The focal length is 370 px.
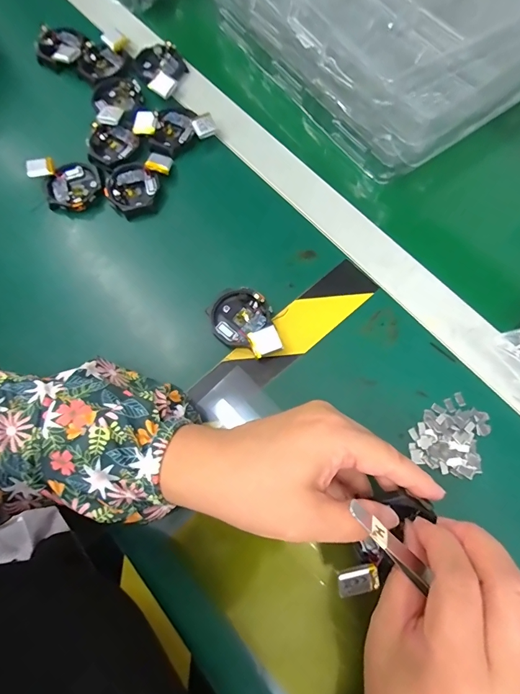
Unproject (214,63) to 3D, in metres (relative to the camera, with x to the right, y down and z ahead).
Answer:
(-0.061, -0.380, 0.501)

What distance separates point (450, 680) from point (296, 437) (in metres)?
0.110

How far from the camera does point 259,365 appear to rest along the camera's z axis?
0.300 meters

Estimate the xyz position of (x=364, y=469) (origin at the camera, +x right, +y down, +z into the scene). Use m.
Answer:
(0.054, 0.063, 0.193)

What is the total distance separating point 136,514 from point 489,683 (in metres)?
0.182

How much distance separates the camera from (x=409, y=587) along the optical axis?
0.187m

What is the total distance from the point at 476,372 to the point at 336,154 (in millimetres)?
259

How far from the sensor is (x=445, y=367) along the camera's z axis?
0.298m

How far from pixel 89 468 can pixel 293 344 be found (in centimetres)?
17.2

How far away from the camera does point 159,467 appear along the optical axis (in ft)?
0.644

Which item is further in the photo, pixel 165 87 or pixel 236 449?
pixel 165 87

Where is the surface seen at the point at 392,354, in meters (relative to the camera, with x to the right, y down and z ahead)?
(0.106, 0.006, 0.300)

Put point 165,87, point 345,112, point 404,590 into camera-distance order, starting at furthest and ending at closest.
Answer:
1. point 165,87
2. point 345,112
3. point 404,590

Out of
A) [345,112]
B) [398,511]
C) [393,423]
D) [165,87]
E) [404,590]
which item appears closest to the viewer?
[404,590]

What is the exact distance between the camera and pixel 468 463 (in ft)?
0.886

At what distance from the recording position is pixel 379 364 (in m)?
0.296

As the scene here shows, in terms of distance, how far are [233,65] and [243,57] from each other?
0.028 m

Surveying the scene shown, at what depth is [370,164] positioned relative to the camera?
14.26 inches

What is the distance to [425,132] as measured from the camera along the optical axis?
31.2 centimetres

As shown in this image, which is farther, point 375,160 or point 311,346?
point 375,160

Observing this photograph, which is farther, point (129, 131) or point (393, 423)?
point (129, 131)

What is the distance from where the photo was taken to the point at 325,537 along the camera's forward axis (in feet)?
0.601

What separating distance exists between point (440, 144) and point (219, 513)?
1.157ft
